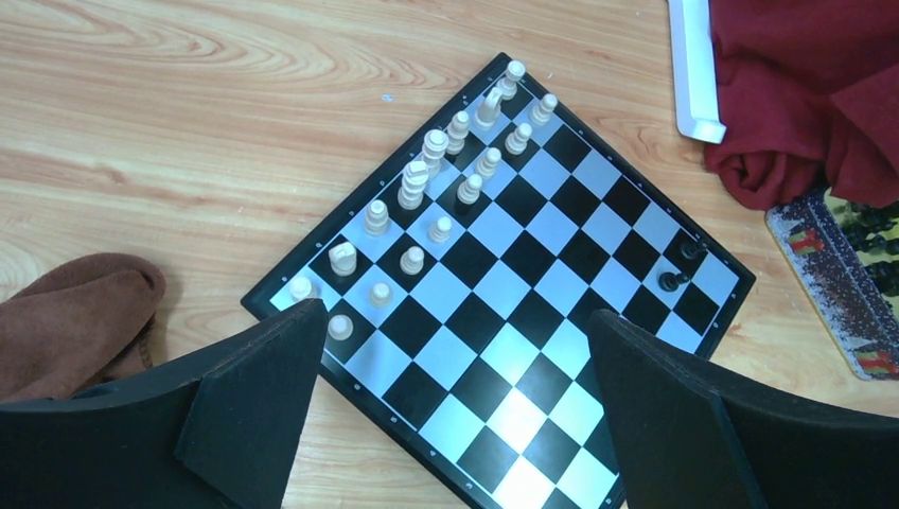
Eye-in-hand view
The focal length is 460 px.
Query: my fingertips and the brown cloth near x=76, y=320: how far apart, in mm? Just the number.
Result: 239
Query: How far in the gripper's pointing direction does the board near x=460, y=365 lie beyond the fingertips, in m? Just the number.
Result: 0.062
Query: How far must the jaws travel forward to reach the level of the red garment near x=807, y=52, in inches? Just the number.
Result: 10.5
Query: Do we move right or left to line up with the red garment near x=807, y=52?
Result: right
